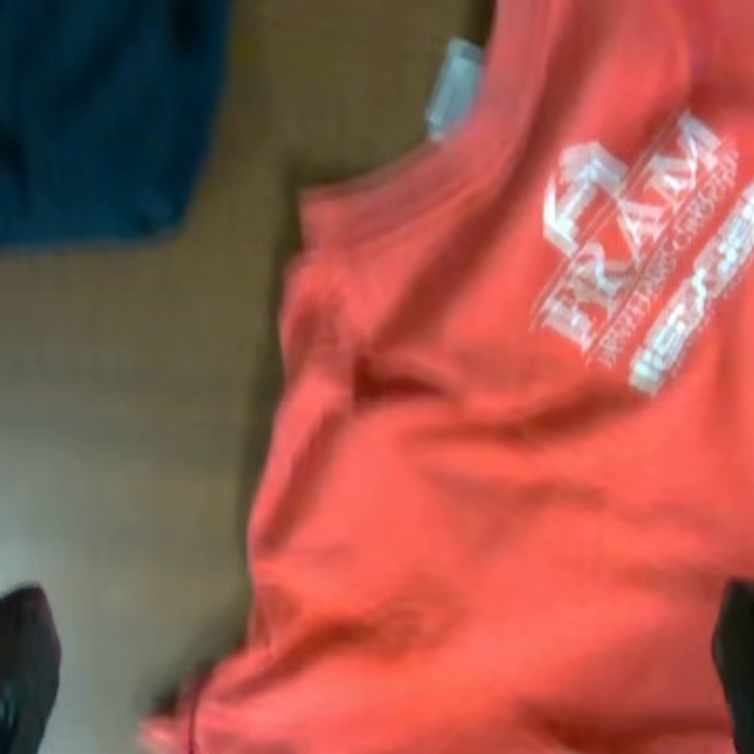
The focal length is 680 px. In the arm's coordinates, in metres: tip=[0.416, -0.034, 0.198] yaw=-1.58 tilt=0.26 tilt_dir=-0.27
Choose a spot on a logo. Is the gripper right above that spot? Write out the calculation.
Logo: at (652, 252)
Where the gripper would land: (359, 361)
Error right in the image ≈ 0.124 m
Error up in the image ≈ 0.047 m
Image right, in the arm's axes = (cos(yaw), sin(yaw)) = (cos(-1.58), sin(-1.58)) = (-0.009, -1.000)
Image up, in the arm's axes = (-sin(yaw), cos(yaw)) = (1.000, -0.009)
Move = error right × image right + error up × image up = 0.124 × (-0.009, -1.000) + 0.047 × (1.000, -0.009) = (0.046, -0.124) m
New position = tip + move = (0.416, -0.034) + (0.046, -0.124) = (0.462, -0.158) m
Distance to move = √(0.046² + (-0.124)²) = 0.132 m
Lined up (within 0.02 m)? 0.132 ≥ 0.02, so no
